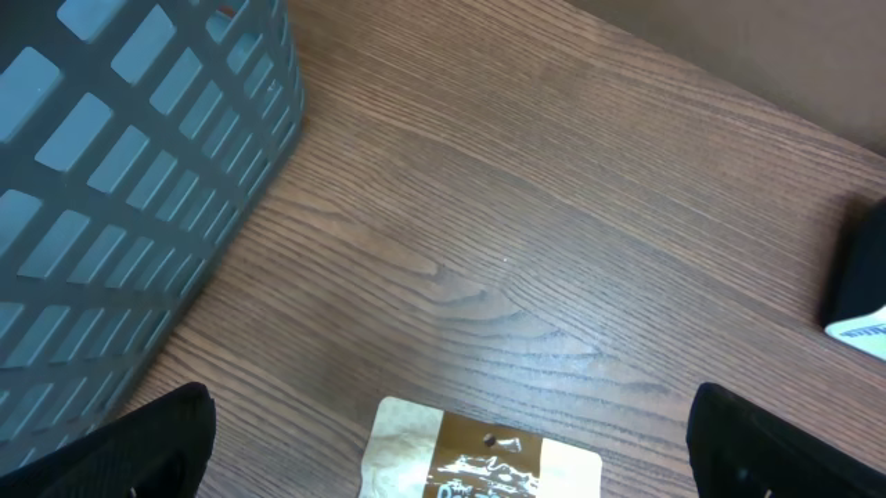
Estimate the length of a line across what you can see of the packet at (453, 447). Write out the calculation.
Physical size ≈ 14.1 cm
Edge pixels: (367, 447), (576, 447)
Apparent size = 576 - 367 = 209 px
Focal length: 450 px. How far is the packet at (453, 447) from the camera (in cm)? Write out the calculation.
Depth = focal length × physical size / apparent size = 450 × 14.1 / 209 = 30.4 cm
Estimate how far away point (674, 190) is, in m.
0.352
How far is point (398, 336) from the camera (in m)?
0.317
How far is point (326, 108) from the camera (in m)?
0.350
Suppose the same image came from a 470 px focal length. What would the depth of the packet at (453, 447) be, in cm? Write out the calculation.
Depth = focal length × physical size / apparent size = 470 × 14.1 / 209 = 31.7 cm
